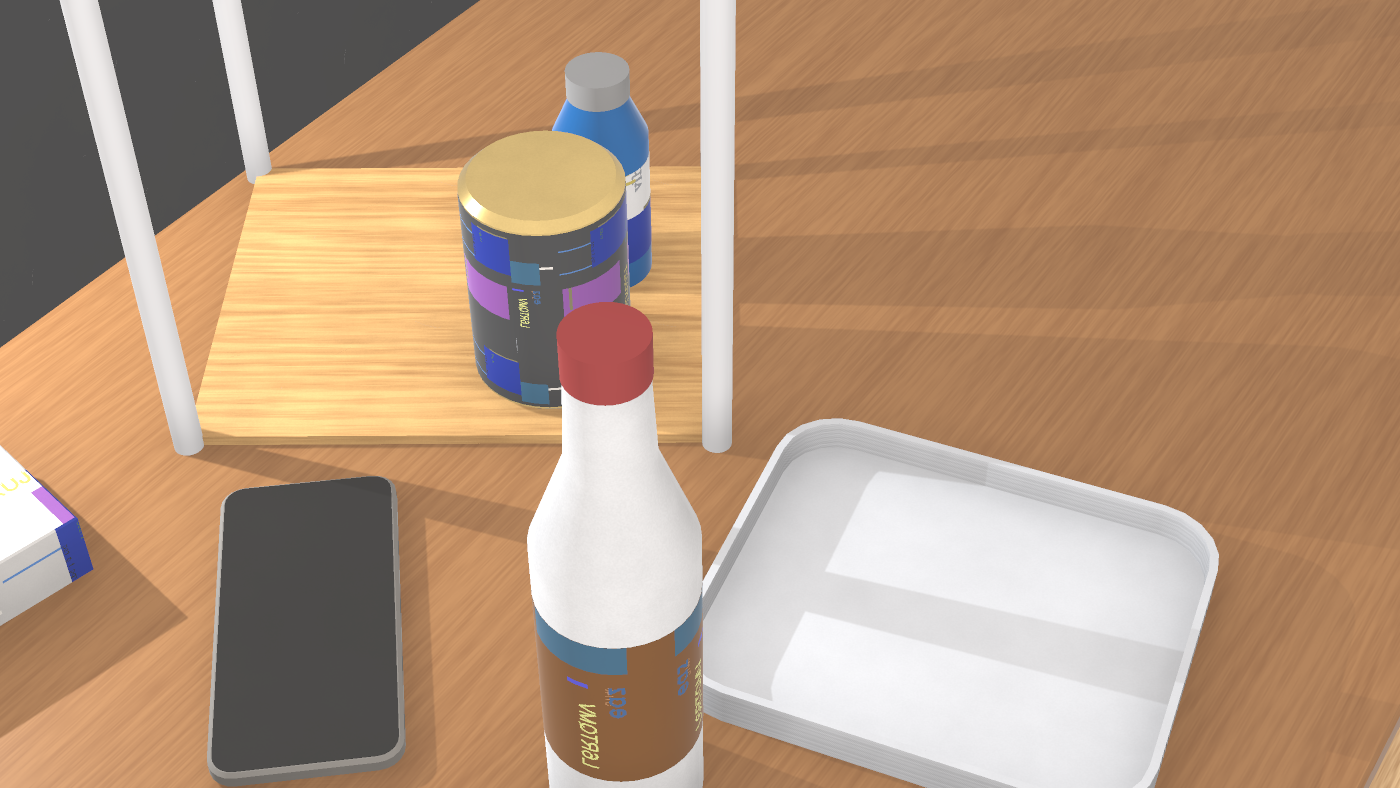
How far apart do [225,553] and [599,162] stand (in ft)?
0.769

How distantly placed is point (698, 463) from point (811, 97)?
29.7 cm

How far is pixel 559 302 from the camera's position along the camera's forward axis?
878 millimetres

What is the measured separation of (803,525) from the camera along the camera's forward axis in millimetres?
874

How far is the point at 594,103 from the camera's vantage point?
36.27 inches

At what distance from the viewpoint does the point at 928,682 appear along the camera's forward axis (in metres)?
0.810

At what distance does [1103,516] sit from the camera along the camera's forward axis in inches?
34.46

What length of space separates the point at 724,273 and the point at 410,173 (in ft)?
0.924

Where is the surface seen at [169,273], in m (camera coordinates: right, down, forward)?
(-0.268, -0.061, 1.009)

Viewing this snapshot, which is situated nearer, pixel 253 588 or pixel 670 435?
pixel 253 588

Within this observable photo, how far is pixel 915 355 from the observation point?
0.961 m

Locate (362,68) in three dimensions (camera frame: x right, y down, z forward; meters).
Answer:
(-0.251, -0.242, 1.488)

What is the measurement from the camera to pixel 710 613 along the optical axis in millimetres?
838

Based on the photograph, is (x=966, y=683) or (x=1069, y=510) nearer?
(x=966, y=683)

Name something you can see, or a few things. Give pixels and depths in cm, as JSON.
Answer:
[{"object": "bottle", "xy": [616, 574], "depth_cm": 65.9}, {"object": "phone", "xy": [307, 633], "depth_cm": 82.4}]

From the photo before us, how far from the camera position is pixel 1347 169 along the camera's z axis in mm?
1069

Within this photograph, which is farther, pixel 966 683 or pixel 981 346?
pixel 981 346

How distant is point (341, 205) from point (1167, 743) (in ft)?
1.661
